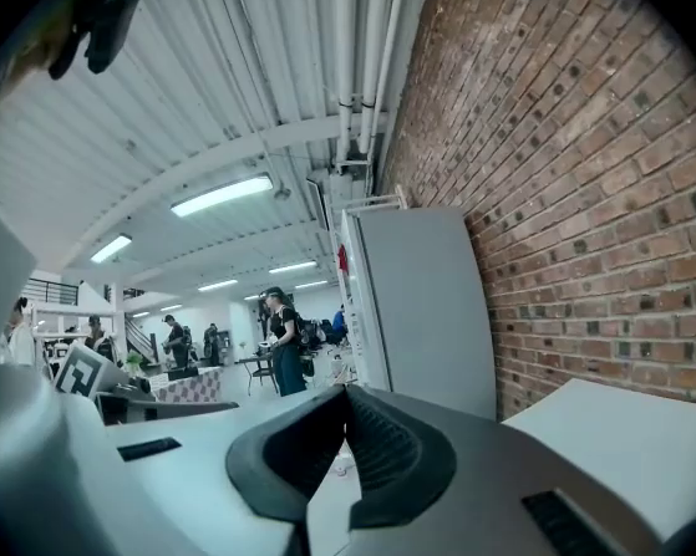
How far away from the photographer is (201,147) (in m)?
1.469

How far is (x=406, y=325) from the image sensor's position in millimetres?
696

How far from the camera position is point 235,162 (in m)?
1.822

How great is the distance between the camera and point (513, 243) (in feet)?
1.991

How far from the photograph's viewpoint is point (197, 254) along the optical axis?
3.466 metres

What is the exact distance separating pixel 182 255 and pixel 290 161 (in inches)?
134.50

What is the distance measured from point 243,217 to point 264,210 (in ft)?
1.297

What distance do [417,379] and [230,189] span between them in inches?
89.18

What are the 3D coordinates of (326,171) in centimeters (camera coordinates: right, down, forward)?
(-25.9, -134.5, 220.1)

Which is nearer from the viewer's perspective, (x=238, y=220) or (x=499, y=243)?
(x=499, y=243)

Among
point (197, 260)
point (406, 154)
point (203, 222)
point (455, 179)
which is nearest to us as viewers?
point (455, 179)

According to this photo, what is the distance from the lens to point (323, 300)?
4264 mm

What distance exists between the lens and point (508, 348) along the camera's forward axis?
66.2 centimetres

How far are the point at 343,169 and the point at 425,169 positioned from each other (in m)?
1.109

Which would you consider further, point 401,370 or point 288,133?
point 288,133

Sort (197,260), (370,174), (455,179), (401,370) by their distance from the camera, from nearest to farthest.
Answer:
(401,370) < (455,179) < (370,174) < (197,260)

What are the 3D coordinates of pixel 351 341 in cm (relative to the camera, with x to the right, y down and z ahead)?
(2.6, 42.7, 121.7)

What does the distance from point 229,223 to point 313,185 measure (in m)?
1.815

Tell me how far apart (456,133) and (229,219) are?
130.02 inches

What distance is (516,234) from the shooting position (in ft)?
1.932

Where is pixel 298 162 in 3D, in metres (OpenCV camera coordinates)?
(-0.600, -1.428, 2.094)

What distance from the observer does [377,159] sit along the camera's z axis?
2041mm

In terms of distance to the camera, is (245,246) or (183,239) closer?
(183,239)
